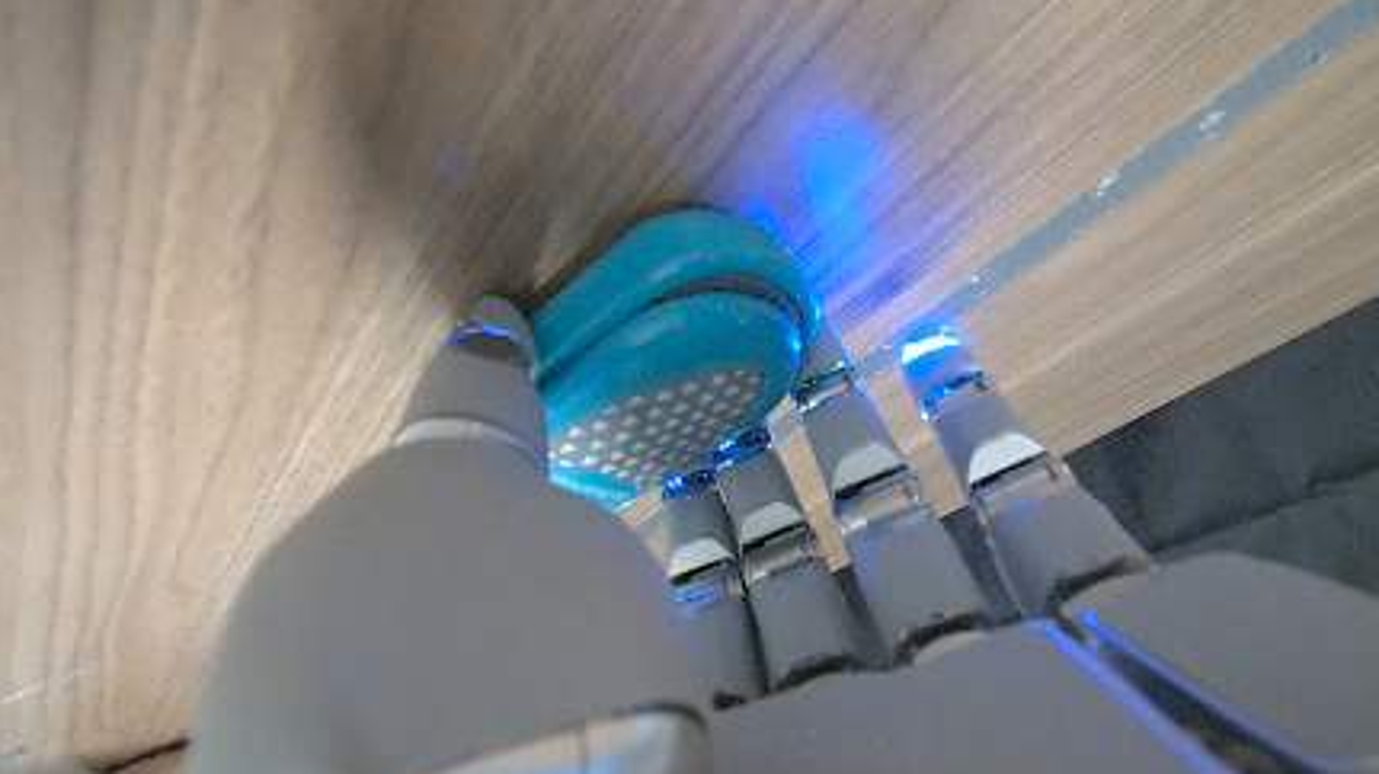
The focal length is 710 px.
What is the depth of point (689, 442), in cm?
14.5
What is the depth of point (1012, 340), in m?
0.248
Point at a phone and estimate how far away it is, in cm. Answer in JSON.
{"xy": [660, 366], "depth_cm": 12.5}
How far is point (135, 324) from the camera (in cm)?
12.4
